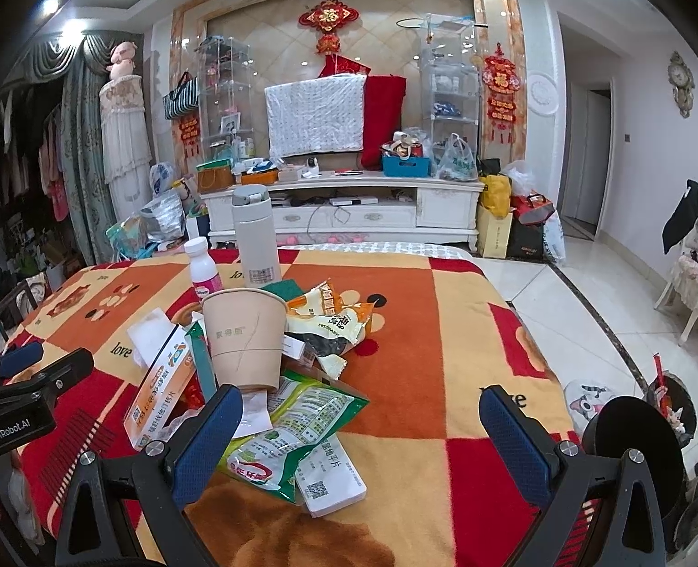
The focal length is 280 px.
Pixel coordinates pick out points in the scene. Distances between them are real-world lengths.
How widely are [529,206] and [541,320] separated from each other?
0.89 meters

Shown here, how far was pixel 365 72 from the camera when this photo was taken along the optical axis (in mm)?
1665

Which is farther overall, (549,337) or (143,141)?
(143,141)

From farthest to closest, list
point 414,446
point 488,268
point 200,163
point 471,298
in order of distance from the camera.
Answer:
1. point 200,163
2. point 488,268
3. point 471,298
4. point 414,446

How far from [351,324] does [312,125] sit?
201.1 cm

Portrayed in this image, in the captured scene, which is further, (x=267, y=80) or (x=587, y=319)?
(x=267, y=80)

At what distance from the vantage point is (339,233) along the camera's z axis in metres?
1.86

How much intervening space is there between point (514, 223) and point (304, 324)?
6.083 feet

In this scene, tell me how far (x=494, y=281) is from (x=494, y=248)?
369 mm

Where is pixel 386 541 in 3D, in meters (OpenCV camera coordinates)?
(0.025, 0.182, 0.136)

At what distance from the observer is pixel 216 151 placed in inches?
75.55

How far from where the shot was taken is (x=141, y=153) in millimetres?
1858

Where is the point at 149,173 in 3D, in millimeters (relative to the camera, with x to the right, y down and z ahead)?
(-1853, -1074, 1992)

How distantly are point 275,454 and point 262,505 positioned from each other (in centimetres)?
6.1

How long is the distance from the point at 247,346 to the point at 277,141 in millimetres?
2134

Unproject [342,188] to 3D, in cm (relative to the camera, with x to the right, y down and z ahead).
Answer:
(-4.6, -67.4, 191.1)

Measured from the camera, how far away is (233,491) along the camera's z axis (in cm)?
17.0

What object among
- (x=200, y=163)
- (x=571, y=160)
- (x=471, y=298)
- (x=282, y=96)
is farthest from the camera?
(x=571, y=160)

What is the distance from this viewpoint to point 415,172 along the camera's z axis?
163.5cm

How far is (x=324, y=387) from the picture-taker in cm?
22.7

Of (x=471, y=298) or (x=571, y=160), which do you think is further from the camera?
(x=571, y=160)

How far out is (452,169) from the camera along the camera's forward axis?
1.60 meters

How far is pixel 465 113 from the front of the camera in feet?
5.00
